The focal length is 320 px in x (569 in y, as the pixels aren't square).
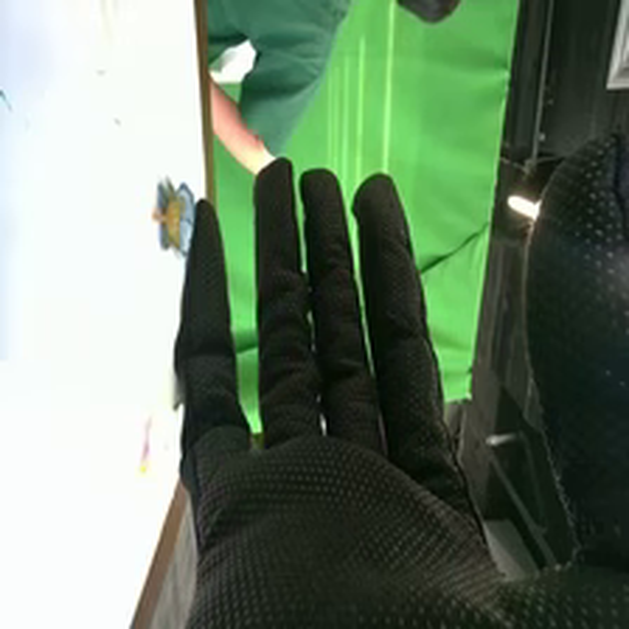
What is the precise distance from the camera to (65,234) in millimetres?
184

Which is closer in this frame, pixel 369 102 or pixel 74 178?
pixel 74 178

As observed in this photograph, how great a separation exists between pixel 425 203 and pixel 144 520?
161.7 cm

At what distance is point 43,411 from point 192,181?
26.0cm

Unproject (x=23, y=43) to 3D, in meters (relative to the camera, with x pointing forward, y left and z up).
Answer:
(0.158, 0.147, 0.076)

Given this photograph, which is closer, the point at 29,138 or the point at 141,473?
the point at 29,138

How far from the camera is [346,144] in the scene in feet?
5.143

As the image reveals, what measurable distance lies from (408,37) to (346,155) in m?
0.418

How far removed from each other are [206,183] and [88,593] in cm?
32.2

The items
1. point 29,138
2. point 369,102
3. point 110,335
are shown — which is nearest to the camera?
point 29,138

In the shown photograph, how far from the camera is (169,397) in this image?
0.330 meters

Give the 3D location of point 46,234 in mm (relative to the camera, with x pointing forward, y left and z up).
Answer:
(171, 147, 24)

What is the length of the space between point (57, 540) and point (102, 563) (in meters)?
0.045

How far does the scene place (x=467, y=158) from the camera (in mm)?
1631

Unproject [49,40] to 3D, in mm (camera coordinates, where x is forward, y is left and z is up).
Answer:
(174, 148, 84)

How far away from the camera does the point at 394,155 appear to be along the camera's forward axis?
5.238 feet

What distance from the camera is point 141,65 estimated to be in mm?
273

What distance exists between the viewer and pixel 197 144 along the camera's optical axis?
0.416m

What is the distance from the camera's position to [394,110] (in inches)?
61.27

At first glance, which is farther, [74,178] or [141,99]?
[141,99]

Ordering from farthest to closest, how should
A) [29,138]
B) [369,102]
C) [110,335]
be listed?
[369,102]
[110,335]
[29,138]

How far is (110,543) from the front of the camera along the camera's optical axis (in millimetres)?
224

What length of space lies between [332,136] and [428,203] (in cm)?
54.3
